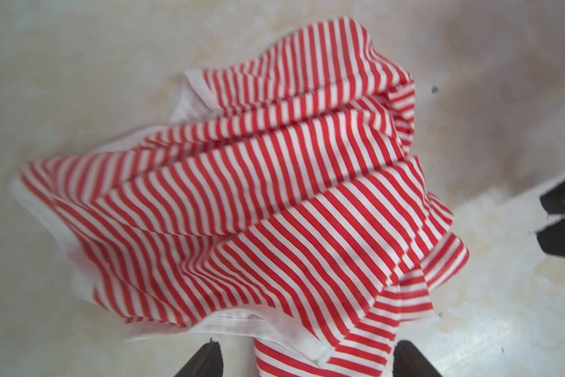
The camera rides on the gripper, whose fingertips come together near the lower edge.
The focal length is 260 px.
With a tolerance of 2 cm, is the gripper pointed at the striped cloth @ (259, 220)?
no
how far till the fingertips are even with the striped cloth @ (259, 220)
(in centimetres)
Something like 13.2 cm.
